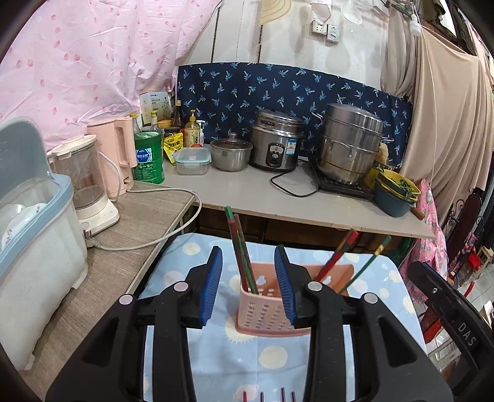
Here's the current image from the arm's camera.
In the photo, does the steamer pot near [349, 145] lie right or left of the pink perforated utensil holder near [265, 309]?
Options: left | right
right
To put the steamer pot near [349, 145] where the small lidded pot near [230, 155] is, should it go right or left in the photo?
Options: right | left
left
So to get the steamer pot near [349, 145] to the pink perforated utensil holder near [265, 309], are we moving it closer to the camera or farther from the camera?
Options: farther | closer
closer
